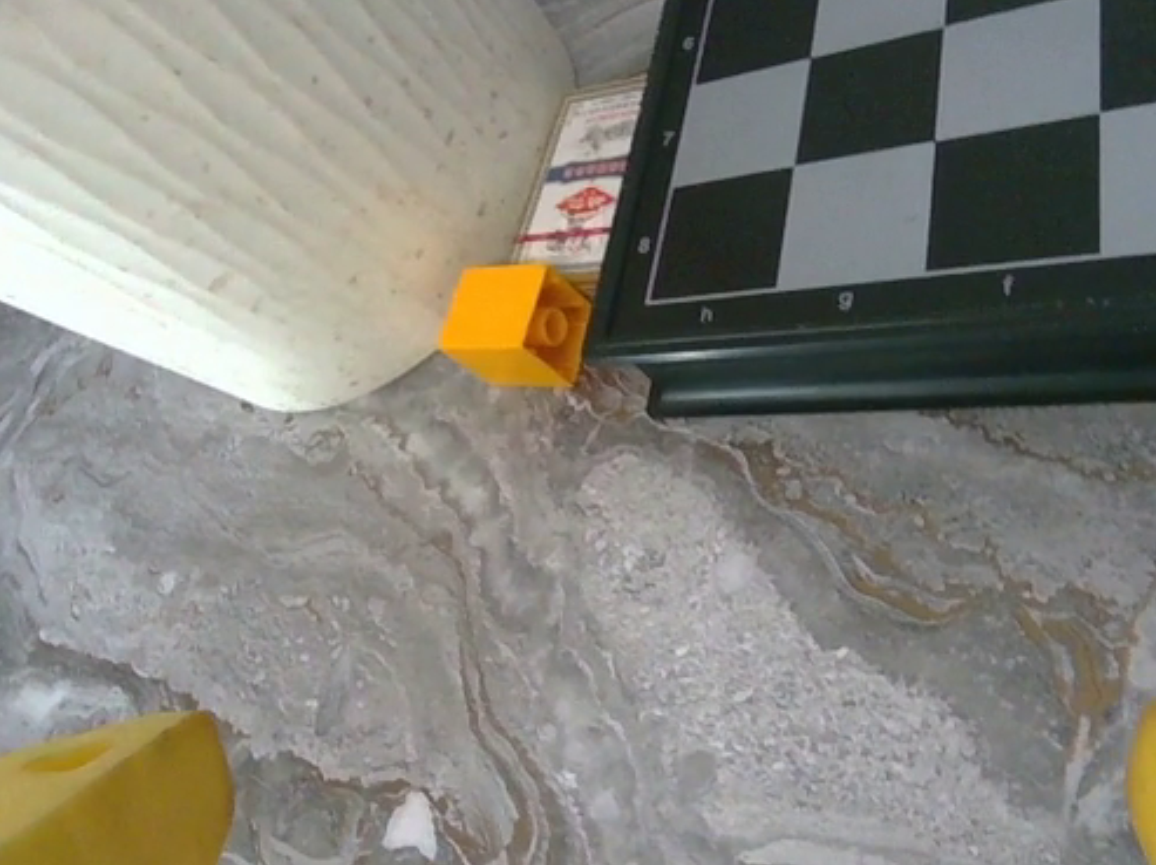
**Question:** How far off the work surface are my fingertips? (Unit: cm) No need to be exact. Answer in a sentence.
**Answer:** I'd estimate 14 cm.

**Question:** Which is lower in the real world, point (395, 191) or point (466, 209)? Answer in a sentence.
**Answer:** Point (466, 209) is lower.

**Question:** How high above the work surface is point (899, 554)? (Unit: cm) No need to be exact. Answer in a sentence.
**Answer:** It's 0 cm up.

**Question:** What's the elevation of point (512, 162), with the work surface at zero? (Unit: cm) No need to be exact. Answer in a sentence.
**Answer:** Its height is 3 cm.

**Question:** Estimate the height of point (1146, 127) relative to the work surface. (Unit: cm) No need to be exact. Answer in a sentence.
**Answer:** Its height is 4 cm.

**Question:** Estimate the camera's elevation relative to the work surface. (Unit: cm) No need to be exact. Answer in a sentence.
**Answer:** It's 23 cm up.

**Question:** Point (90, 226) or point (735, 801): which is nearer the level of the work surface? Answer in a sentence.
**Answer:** It's point (735, 801).

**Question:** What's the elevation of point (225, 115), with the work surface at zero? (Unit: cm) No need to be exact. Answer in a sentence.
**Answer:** It's 13 cm up.

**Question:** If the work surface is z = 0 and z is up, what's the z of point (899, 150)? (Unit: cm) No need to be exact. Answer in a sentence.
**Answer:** It's 4 cm up.

